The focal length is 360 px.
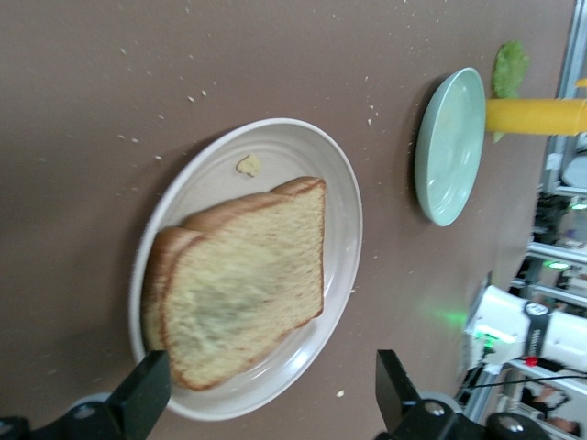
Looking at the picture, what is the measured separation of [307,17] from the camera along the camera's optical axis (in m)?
0.246

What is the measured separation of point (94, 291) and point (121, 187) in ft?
0.175

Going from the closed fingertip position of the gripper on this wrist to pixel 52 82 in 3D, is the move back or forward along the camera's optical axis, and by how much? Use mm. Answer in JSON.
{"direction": "back", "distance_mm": 18}

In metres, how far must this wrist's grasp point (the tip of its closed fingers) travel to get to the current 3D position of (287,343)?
0.129

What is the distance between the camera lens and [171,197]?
0.175 metres

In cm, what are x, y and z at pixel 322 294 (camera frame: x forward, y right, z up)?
(29.0, 2.1, -5.8)

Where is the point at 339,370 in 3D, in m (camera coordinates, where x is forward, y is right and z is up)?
(0.390, 0.048, -0.162)

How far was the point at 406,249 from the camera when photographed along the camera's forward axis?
461mm

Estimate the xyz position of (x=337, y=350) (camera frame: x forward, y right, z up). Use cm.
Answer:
(37.7, 4.3, -13.5)

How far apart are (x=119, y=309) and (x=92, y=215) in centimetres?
5.3

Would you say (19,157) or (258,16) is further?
(258,16)

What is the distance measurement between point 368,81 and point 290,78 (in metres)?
0.103

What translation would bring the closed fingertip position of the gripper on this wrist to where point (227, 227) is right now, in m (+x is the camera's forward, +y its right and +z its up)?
(0.035, -0.029, 0.060)

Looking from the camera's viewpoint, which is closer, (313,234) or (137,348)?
(137,348)

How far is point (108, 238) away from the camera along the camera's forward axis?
176 mm

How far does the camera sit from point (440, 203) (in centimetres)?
48.5

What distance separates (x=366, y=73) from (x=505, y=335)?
75.6cm

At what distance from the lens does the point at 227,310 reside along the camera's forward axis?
0.214 metres

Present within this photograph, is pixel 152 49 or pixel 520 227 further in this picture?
pixel 520 227

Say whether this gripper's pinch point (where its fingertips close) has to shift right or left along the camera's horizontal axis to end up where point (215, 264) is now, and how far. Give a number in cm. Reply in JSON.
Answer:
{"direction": "left", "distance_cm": 3.5}

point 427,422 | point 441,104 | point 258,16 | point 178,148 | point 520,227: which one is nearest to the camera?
point 427,422

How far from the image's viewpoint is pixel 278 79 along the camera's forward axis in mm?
237

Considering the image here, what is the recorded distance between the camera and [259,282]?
0.752 feet

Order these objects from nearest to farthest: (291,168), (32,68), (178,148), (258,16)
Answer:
1. (32,68)
2. (178,148)
3. (258,16)
4. (291,168)

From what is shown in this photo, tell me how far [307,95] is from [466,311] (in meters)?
0.723

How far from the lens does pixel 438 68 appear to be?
42.2 cm

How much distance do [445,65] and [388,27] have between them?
150mm
